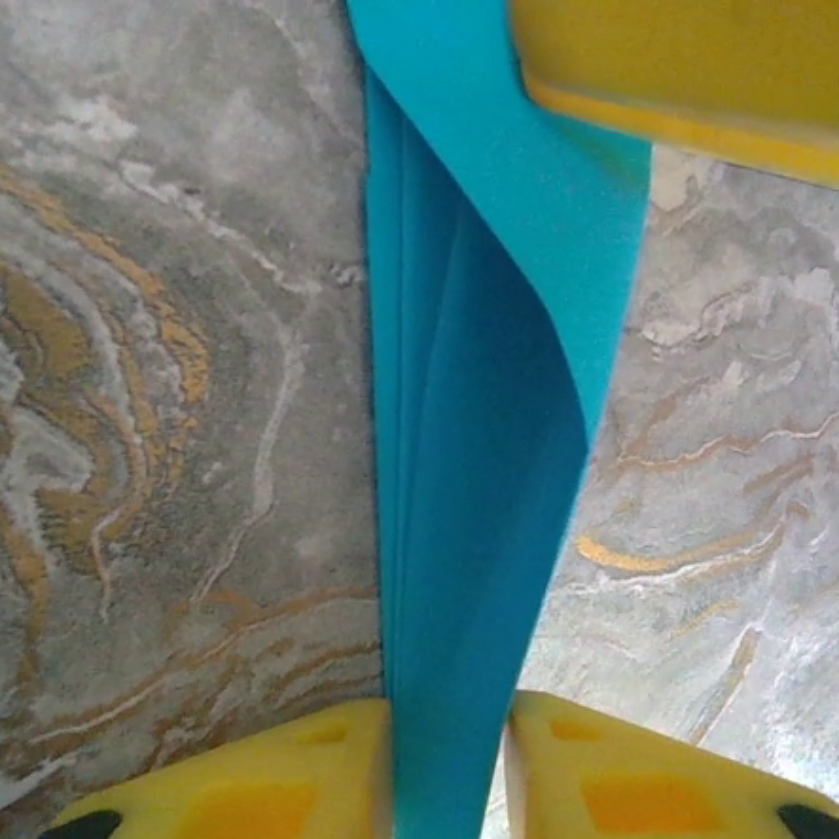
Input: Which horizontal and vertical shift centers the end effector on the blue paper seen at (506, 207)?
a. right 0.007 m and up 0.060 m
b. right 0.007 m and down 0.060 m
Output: a
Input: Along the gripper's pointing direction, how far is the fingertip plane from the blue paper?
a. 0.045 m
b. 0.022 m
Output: b
